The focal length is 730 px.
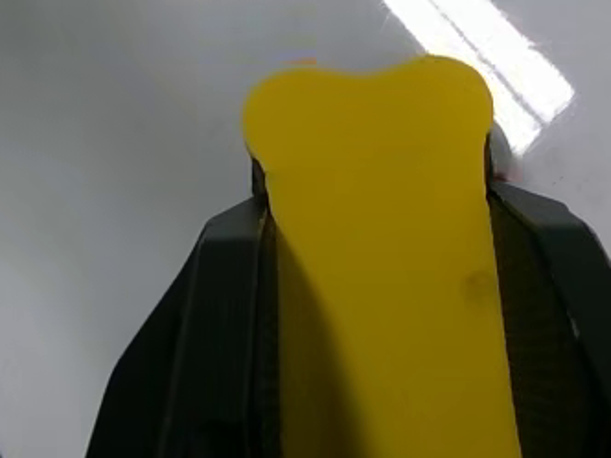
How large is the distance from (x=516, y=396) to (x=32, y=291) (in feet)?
0.31

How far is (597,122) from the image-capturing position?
113 millimetres

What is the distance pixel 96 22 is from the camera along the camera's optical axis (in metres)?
0.14

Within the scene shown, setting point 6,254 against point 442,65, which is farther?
point 6,254

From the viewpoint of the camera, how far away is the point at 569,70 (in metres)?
0.12

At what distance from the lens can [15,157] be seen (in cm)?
14.5

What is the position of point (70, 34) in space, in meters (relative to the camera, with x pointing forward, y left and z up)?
(0.144, 0.048, 0.040)

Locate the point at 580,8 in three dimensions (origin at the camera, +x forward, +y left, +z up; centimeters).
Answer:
(11.5, -4.5, 3.6)

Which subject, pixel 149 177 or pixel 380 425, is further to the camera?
pixel 149 177

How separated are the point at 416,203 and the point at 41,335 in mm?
83

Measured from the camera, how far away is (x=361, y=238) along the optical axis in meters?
0.09

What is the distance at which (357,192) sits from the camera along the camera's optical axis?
92 mm

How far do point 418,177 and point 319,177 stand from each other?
13 mm

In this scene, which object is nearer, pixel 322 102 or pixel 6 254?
pixel 322 102

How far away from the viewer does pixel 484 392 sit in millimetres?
87

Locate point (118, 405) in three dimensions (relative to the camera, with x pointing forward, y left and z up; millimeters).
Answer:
(67, 17, -16)

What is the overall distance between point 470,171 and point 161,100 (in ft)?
0.23

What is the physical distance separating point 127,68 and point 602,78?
0.09m

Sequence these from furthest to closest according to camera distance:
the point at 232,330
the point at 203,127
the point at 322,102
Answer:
the point at 203,127, the point at 322,102, the point at 232,330

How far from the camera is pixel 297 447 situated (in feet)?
0.29

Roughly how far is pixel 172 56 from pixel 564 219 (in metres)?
0.09

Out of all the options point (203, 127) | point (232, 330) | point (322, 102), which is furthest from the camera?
point (203, 127)

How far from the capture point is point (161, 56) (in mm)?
138
